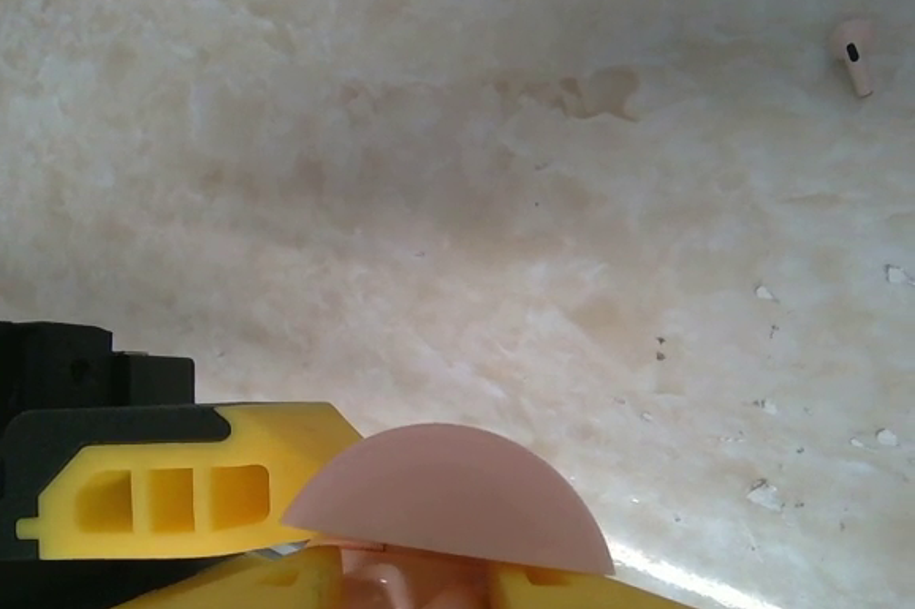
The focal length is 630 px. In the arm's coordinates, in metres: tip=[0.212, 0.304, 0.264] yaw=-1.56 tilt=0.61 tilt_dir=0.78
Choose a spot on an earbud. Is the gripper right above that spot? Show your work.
Earbud: pixel (854, 37)
Spot straight below the gripper: (412, 575)
Error right in the image ≈ 0.097 m
Error up in the image ≈ 0.161 m
Image right, in the arm's axes = (cos(yaw), sin(yaw)) = (cos(-1.56), sin(-1.56)) = (0.011, -1.000)
Image up, in the arm's axes = (-sin(yaw), cos(yaw)) = (1.000, 0.011)
Move = error right × image right + error up × image up = 0.097 × (0.011, -1.000) + 0.161 × (1.000, 0.011) = (0.162, -0.095) m
Goal = tip + move = (0.212, 0.304) + (0.162, -0.095) = (0.374, 0.209) m
Distance to move = √(0.162² + (-0.095)²) = 0.188 m
Lined up (within 0.02 m)? 0.188 ≥ 0.02, so no
